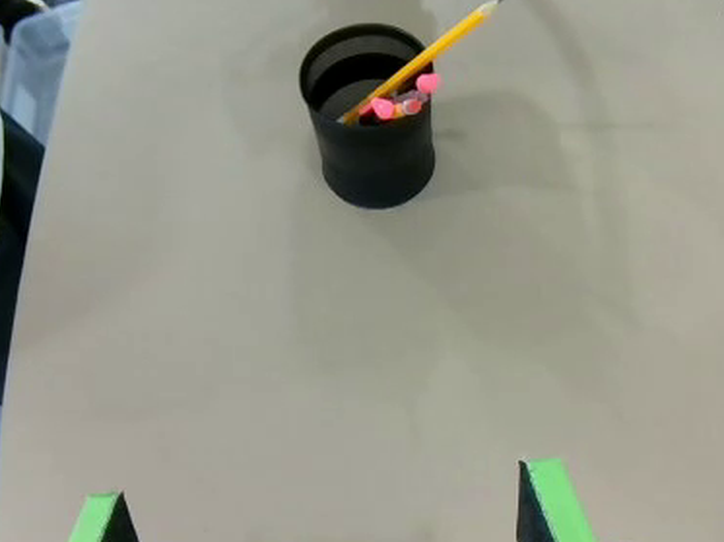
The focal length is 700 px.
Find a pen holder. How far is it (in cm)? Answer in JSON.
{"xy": [375, 166], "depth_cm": 44.4}
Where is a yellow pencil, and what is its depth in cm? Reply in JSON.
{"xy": [400, 80], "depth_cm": 38.0}
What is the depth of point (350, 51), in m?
0.437
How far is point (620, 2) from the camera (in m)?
0.528
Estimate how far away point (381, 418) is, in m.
0.440
